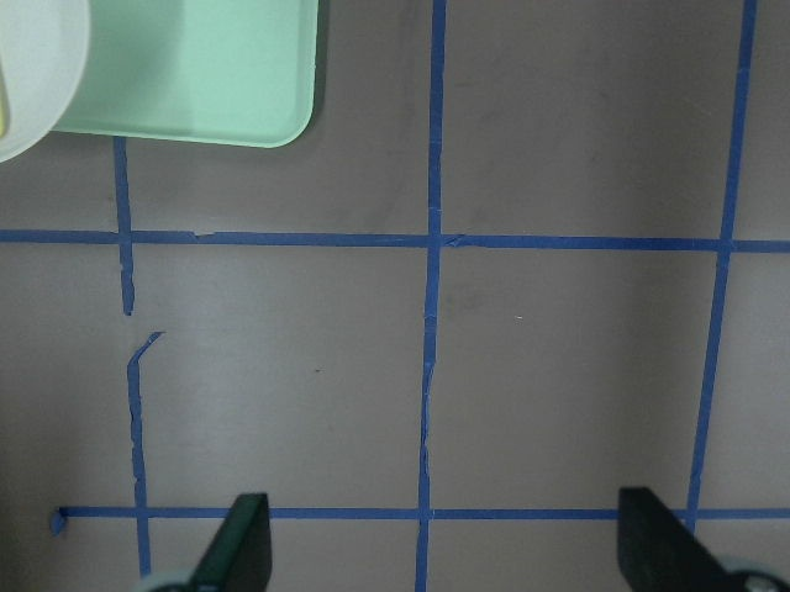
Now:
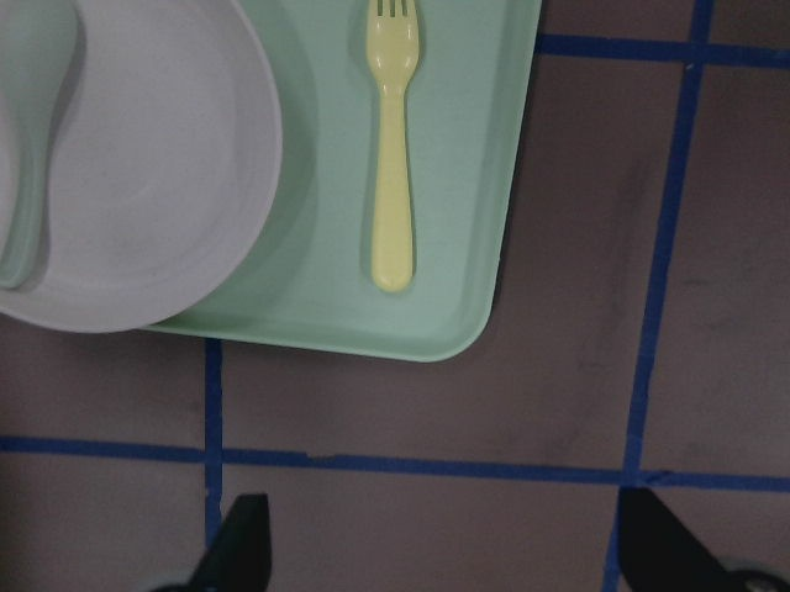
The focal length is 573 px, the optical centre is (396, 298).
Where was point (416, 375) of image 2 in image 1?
[269, 166]
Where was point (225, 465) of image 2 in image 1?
[134, 244]
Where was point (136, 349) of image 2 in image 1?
[63, 156]
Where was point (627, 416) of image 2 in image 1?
[427, 191]
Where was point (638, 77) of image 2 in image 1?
out of view
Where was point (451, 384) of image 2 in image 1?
[295, 171]
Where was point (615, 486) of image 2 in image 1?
[424, 248]
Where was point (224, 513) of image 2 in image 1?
[135, 284]
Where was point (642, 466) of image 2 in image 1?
[442, 231]
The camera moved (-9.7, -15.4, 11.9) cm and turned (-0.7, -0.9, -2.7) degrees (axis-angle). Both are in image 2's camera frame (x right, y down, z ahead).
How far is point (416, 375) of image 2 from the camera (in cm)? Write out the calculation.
In image 1: (269, 166)
Lens distortion: small
Corrected for the turn = (269, 166) rotated by (0.7, 0.9, 2.7) degrees = (285, 153)
Shift in y = 153 - 375 = -222 px
Pixels from centre = 153 - 298 = -145 px
Depth = (focal length × move down - pixels from centre × move ahead) / shift = (573 × (-15.4) - (-145) × 11.9) / (-222) = (-8824.2 - (-1725.5)) / (-222) = -7098.7 / (-222) = 32.0 cm
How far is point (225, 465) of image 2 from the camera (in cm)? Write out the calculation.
In image 1: (134, 244)
Lens distortion: small
Corrected for the turn = (134, 244) rotated by (0.7, 0.9, 2.7) degrees = (147, 225)
Shift in y = 225 - 465 = -240 px
Pixels from centre = 225 - 298 = -73 px
Depth = (focal length × move down - pixels from centre × move ahead) / shift = (573 × (-15.4) - (-73) × 11.9) / (-240) = (-8824.2 - (-868.7)) / (-240) = -7955.5 / (-240) = 33.1 cm
